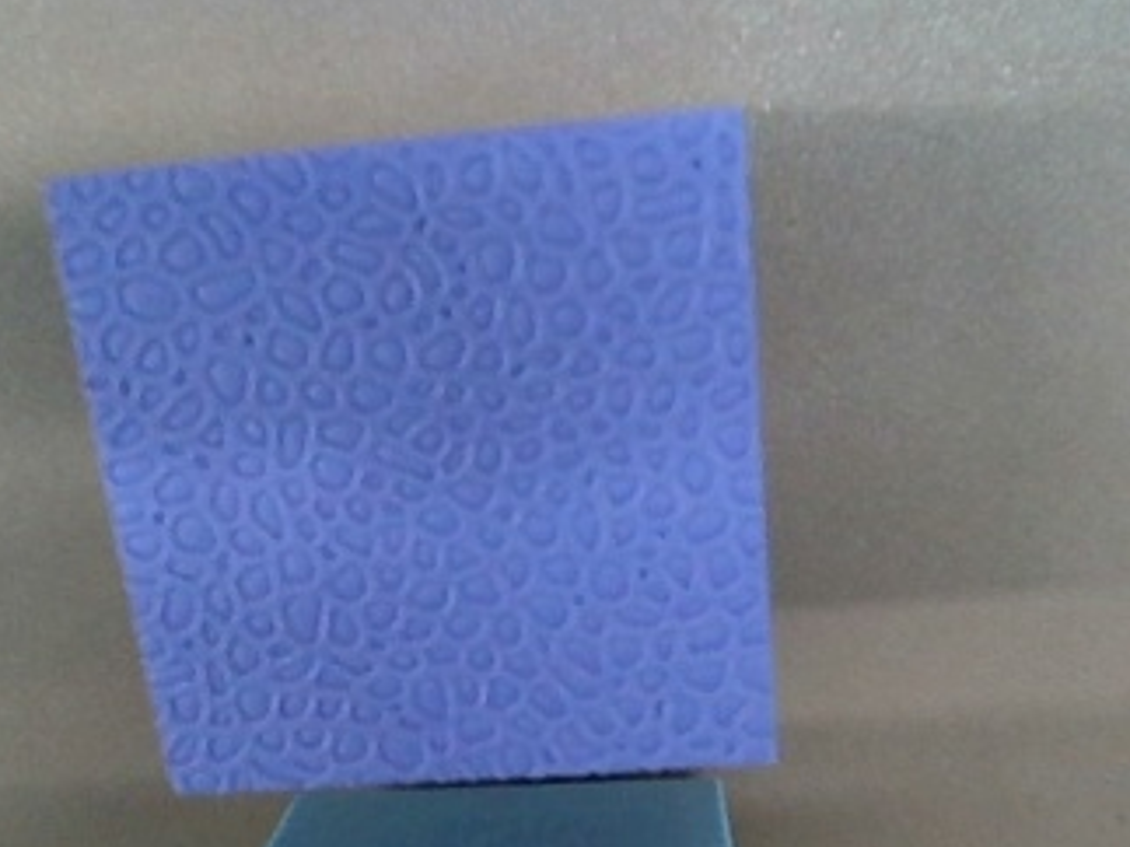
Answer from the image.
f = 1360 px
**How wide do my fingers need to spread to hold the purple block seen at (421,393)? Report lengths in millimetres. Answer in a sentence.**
For the purple block seen at (421,393), the width is 60 mm.

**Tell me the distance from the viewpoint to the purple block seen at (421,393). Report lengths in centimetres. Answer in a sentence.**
Along the camera's viewing axis, the purple block seen at (421,393) is 12.0 cm out.

